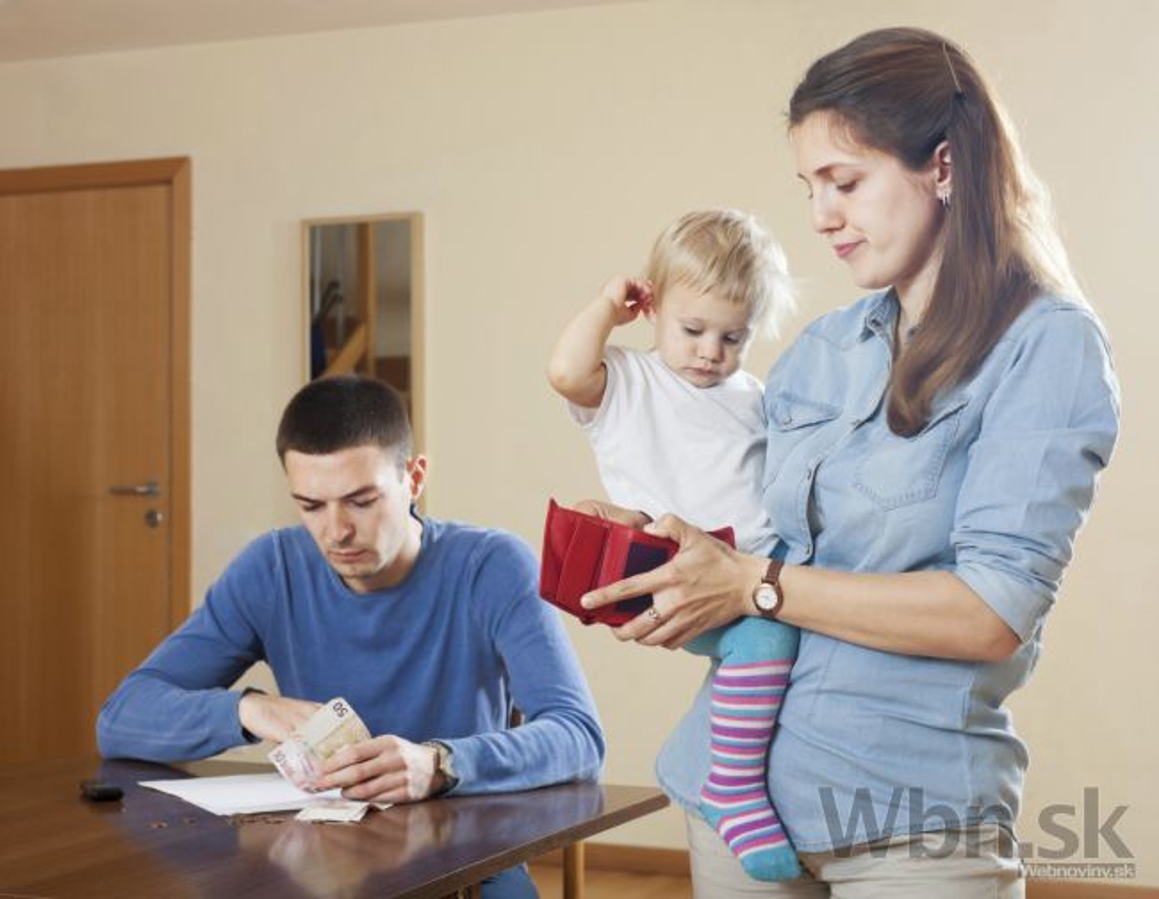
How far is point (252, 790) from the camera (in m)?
2.05
